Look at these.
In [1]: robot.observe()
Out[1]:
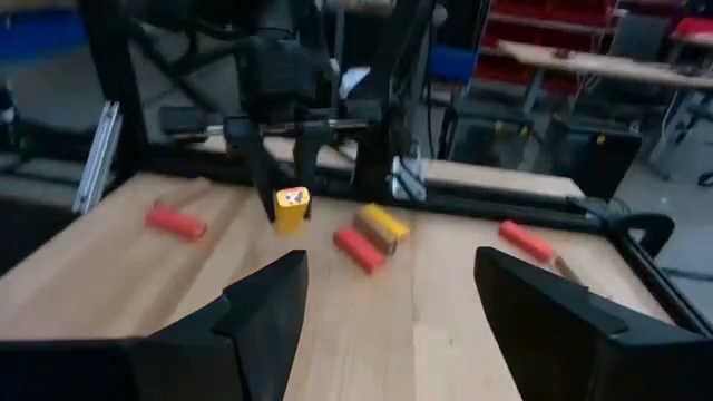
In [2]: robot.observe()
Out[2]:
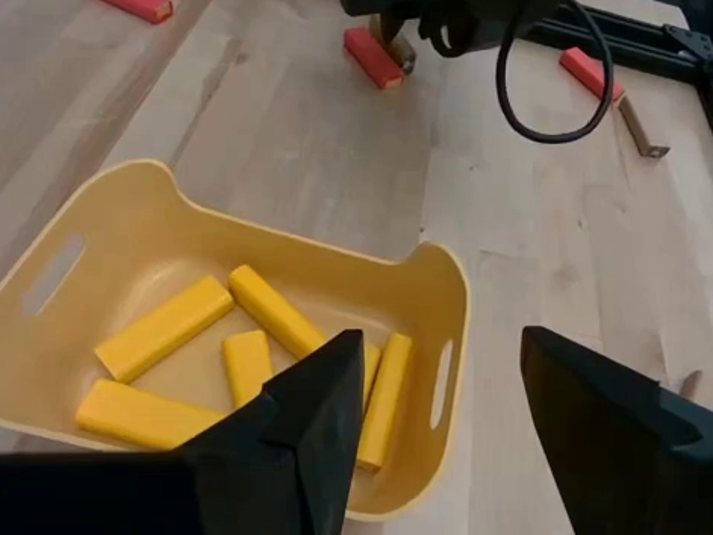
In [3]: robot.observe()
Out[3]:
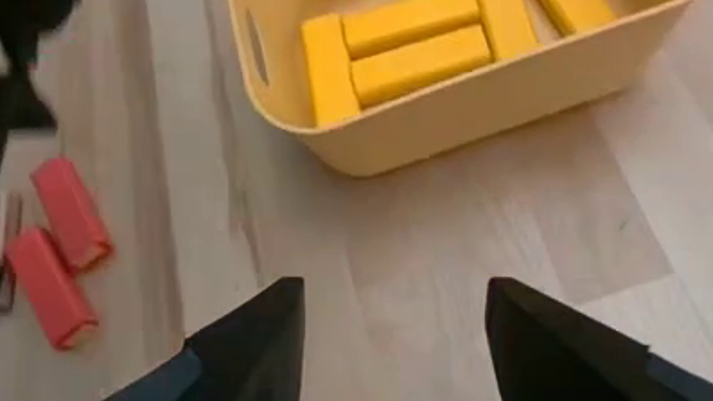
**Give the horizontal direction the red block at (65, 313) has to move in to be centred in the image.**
right

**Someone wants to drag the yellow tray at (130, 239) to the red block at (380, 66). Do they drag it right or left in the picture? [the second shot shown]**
right

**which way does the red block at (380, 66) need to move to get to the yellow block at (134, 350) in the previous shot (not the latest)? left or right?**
left

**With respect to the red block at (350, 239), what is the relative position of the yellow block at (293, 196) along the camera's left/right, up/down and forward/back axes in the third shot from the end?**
left: 4 centimetres; up: 5 centimetres; back: 16 centimetres

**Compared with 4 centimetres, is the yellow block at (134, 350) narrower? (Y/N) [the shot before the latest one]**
Y

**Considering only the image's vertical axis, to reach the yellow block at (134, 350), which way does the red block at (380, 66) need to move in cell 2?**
down

